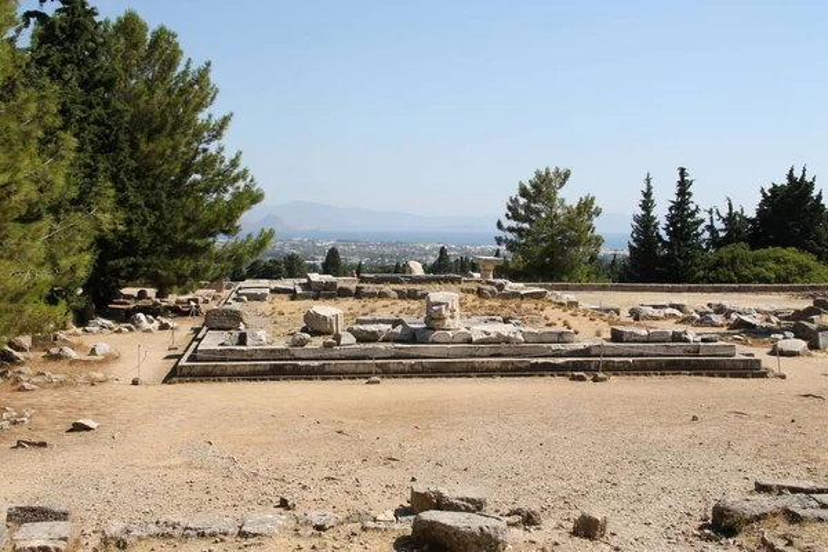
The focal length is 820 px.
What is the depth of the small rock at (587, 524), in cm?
714.8
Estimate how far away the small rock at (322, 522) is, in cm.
738.3
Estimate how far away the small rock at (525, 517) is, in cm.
750.8
